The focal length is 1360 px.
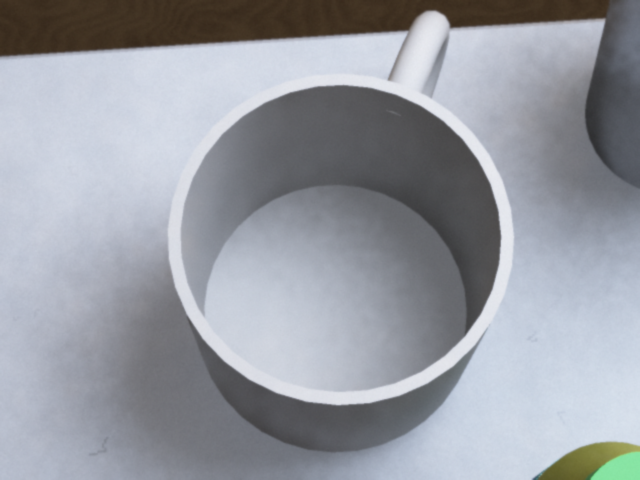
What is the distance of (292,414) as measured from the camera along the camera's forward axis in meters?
0.342

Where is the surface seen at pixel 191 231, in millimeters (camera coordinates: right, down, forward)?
(-33, -2, 352)

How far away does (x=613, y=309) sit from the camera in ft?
1.340

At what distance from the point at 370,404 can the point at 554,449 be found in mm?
97

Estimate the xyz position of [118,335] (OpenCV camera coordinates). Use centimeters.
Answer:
(-6.0, 2.9, 40.5)

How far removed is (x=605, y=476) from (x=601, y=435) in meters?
0.108

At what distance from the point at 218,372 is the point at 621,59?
0.438ft

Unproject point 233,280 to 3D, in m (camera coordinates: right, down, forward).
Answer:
(-0.026, 0.012, 0.406)

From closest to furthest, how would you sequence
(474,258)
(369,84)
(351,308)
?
(369,84) < (474,258) < (351,308)

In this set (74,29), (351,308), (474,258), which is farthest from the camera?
(74,29)

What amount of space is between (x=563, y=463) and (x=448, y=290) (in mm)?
95

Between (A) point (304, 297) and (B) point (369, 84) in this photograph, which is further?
(A) point (304, 297)

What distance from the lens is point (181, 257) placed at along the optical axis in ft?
1.075

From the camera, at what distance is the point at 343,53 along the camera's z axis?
432 mm

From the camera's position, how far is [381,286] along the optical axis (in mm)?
406

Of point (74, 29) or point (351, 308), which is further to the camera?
point (74, 29)

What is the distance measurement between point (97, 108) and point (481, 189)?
0.141 metres

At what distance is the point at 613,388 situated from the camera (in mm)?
401

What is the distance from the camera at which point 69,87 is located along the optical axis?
1.404 ft

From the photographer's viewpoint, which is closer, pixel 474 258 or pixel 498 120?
pixel 474 258

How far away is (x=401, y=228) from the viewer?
1.349 feet

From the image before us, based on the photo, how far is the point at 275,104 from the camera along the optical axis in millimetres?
344
